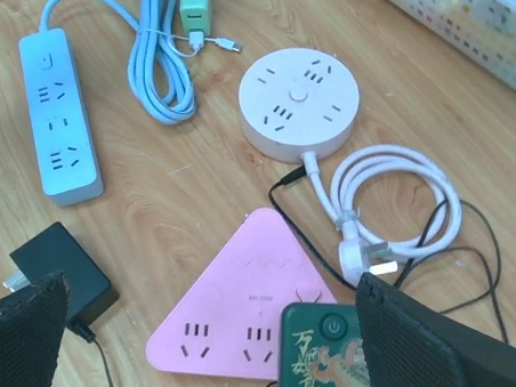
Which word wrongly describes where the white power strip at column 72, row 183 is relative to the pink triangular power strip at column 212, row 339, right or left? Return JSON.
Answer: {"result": "right"}
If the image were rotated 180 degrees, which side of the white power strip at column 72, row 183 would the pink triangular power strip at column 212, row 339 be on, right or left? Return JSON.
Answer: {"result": "left"}
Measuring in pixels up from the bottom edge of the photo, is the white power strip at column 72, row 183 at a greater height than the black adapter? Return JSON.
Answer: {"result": "yes"}
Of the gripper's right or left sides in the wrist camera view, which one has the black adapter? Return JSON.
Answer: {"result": "left"}
